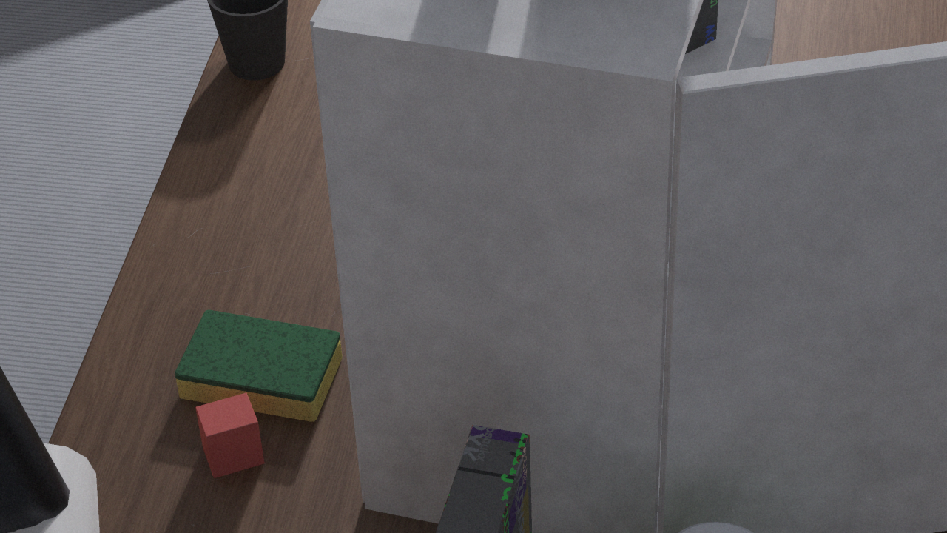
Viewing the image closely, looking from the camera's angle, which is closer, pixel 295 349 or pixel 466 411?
pixel 466 411

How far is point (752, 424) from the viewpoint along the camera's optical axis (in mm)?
1327

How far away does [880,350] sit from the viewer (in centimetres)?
129.9

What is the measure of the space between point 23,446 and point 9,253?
5.180 ft

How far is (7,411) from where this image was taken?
123.6 centimetres

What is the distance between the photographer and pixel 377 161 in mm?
1238

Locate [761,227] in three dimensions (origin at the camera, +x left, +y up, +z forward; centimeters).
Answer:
(-16.5, 2.2, 120.8)

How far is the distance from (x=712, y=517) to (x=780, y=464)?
2.40 inches

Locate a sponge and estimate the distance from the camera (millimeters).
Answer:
(260,364), 1538 millimeters

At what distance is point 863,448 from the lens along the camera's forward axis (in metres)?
1.362

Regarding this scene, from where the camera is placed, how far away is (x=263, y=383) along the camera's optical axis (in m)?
1.524

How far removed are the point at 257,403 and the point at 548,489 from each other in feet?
0.817

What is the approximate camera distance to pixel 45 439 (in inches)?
100.53

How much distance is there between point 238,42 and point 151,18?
55.30 inches

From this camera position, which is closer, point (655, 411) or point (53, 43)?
point (655, 411)

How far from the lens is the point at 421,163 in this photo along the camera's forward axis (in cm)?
122.9

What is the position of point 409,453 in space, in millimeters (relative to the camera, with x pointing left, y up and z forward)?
(43, -125, 1417)

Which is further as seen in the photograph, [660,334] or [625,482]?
[625,482]
